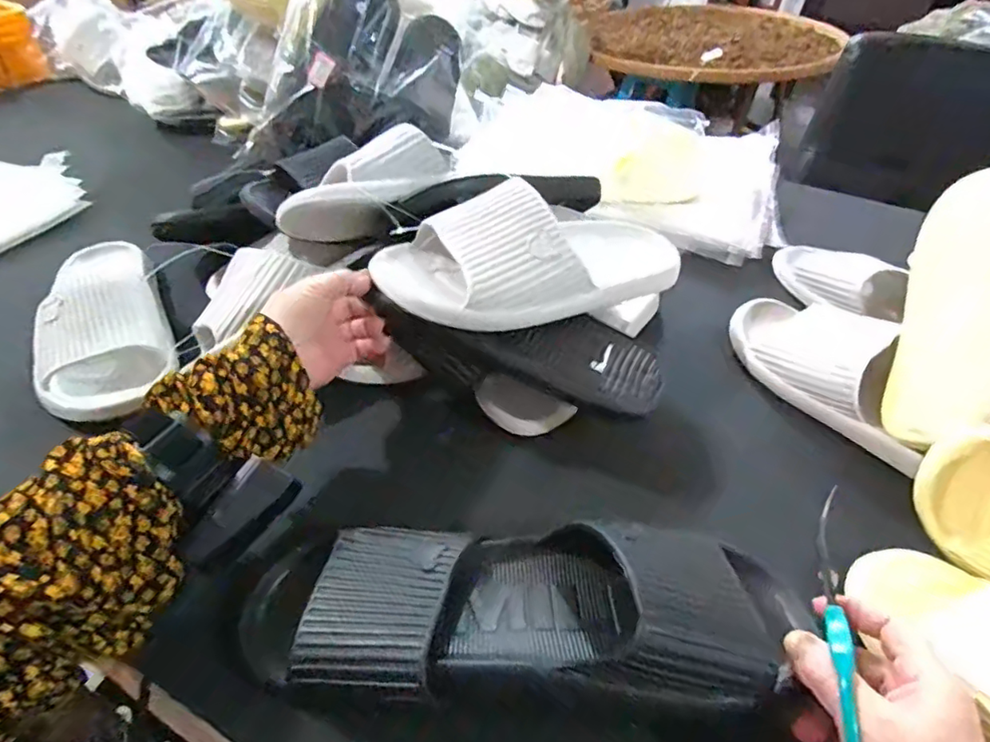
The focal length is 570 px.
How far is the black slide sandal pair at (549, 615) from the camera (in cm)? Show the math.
Edges: (305, 600), (814, 626)
True size ≈ 28.8 cm
Size in pixels = √((814 − 305)² + (626 − 600)²) = 510 px
Distance = focal length × true size ÷ size in pixels = 570 × 28.8 ÷ 510 = 32.2 cm
